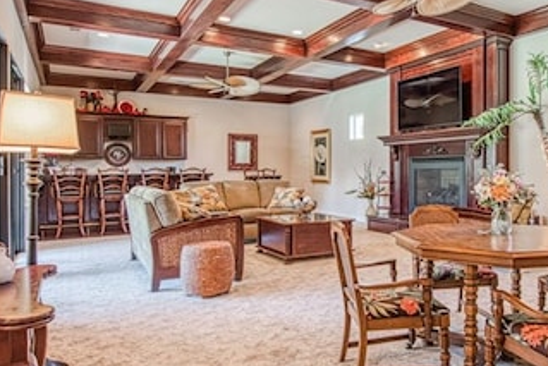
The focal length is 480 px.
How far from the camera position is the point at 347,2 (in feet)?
16.9

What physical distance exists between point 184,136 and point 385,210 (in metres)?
4.84

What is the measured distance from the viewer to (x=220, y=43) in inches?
289

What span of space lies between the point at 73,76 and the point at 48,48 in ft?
6.50

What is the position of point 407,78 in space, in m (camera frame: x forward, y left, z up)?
(8.04, -2.34, 1.80)

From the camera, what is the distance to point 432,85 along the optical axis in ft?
24.3

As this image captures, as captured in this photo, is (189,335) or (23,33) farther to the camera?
(23,33)

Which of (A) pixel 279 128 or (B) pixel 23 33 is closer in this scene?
(B) pixel 23 33

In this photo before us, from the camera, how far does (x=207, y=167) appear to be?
11628 millimetres

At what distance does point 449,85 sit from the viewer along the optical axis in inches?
277

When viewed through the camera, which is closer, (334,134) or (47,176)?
(47,176)

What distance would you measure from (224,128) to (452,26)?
6773 mm

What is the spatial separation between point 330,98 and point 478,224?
808 cm

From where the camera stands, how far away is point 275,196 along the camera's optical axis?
7942 millimetres

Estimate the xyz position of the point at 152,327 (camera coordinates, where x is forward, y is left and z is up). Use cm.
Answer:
(383, 87, -109)

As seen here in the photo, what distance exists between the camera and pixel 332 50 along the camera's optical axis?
24.1ft

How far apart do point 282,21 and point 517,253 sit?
5.47 metres

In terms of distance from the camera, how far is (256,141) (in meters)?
12.2

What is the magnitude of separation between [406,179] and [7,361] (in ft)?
23.5

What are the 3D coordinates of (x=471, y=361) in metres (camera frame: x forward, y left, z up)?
(2.43, -1.08, -0.98)

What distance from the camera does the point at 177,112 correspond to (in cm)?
1152

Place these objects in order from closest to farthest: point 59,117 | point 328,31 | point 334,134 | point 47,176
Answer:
point 59,117
point 328,31
point 47,176
point 334,134

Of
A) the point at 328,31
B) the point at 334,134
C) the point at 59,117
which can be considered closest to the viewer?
the point at 59,117
